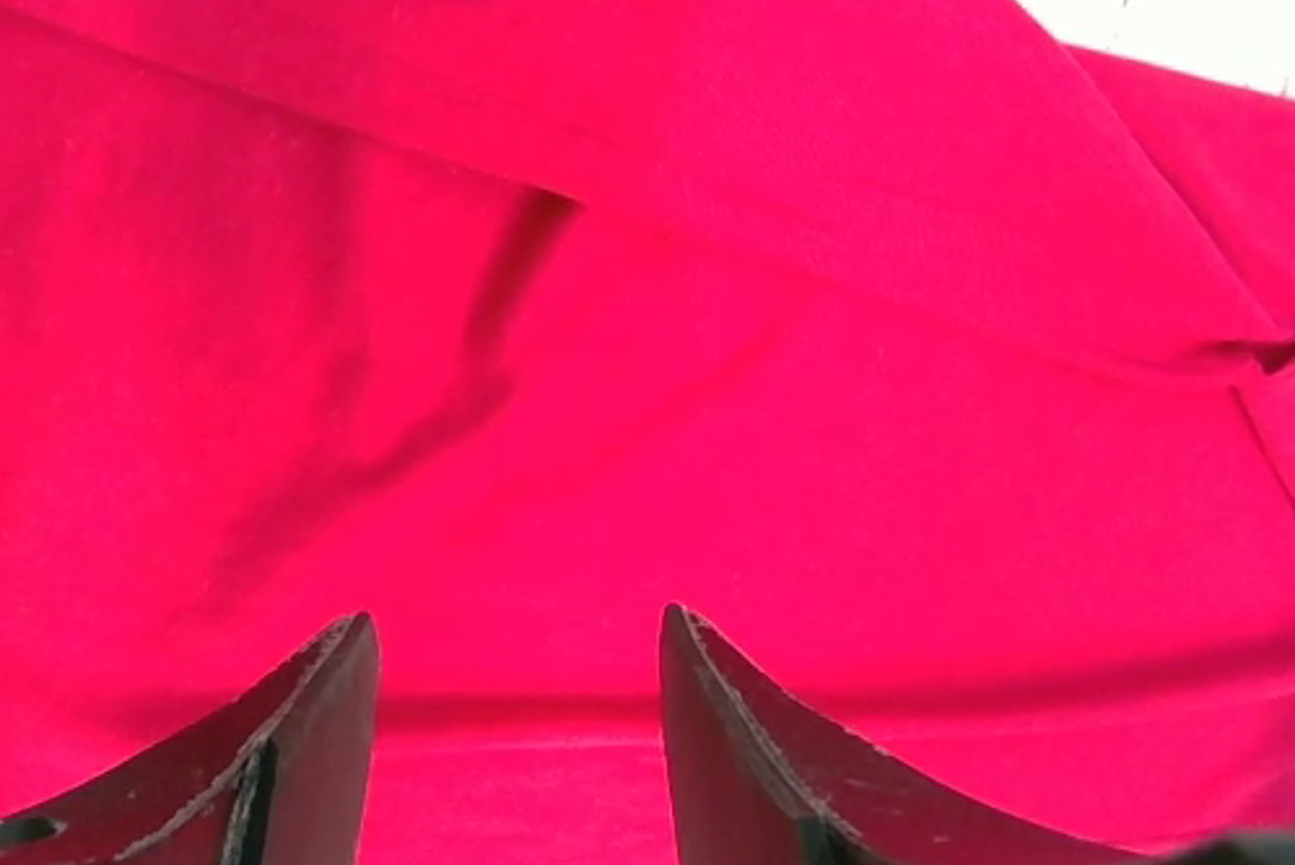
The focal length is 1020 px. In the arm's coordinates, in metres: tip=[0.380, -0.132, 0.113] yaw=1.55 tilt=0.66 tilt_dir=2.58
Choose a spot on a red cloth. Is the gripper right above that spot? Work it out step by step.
Red cloth: at (504, 271)
Where the gripper would land: (359, 465)
Error right in the picture ≈ 0.035 m
Error up in the picture ≈ 0.043 m
Picture right, in the arm's axes = (cos(yaw), sin(yaw)) = (cos(1.55), sin(1.55)) = (0.021, 1.000)
Picture up, in the arm's axes = (-sin(yaw), cos(yaw)) = (-1.000, 0.021)
Move = error right * picture right + error up * picture up = 0.035 * (0.021, 1.000) + 0.043 * (-1.000, 0.021) = (-0.042, 0.036) m
Goal = tip + move = (0.380, -0.132) + (-0.042, 0.036) = (0.338, -0.096) m
Distance to move = sqrt((-0.042)^2 + 0.036^2) = 0.055 m
Lined up (within 0.02 m)? 0.055 >= 0.02, so no
